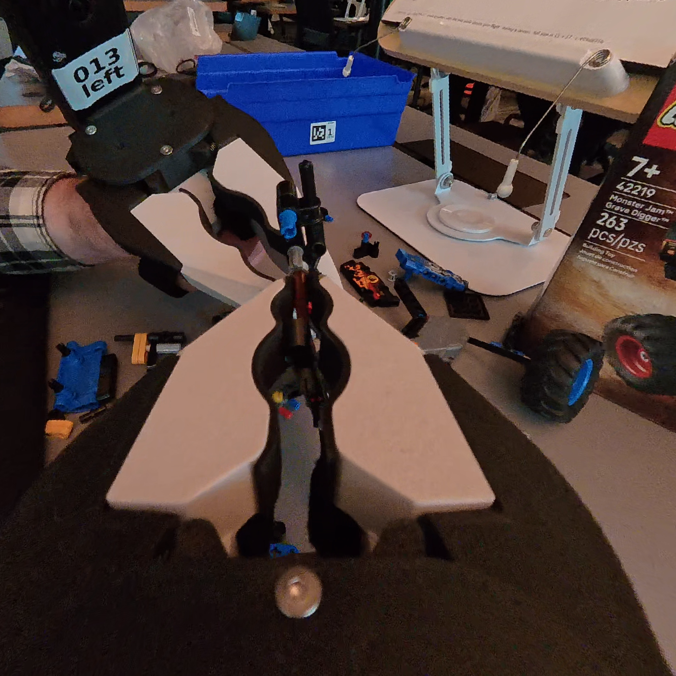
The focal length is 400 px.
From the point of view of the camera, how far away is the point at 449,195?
496mm

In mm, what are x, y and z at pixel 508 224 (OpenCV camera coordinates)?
(188, -129, 456)

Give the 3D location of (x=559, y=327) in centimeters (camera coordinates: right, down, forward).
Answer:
(14.7, -0.8, 28.2)

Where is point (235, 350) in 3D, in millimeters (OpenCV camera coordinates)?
(-25, 3, 94)

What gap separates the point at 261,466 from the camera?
0.230ft

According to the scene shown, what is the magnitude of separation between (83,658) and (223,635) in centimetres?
1.5

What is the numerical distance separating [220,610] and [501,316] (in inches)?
13.31

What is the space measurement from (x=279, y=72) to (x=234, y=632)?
0.800 meters

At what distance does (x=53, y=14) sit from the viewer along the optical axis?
13.1 cm

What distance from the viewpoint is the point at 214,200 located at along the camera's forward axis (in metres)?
0.206

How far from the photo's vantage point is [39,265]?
0.279 m

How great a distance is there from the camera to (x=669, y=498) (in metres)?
0.243

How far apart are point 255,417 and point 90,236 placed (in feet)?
0.798

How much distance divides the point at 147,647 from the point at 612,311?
28.6 cm

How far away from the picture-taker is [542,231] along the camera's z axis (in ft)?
1.328

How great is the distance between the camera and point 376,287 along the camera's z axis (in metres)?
0.348

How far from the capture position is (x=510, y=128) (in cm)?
219.9

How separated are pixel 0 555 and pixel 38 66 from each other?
19.1cm
